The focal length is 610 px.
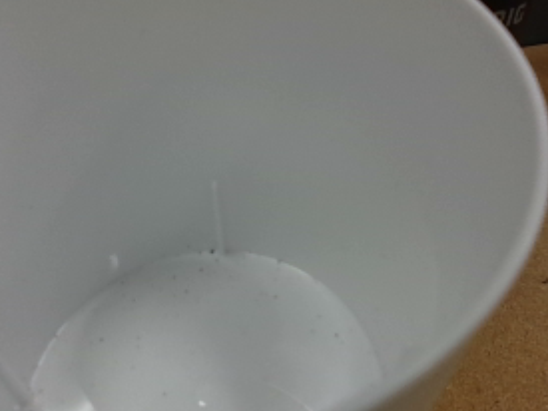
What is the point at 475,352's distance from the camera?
43.3 cm

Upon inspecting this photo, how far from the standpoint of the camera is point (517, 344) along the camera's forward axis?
44.0 centimetres

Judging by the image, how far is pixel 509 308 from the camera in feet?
1.536

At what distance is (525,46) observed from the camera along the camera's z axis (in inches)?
34.40

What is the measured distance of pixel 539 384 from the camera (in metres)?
0.414

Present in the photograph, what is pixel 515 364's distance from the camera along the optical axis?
16.78 inches

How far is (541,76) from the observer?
2.558 ft
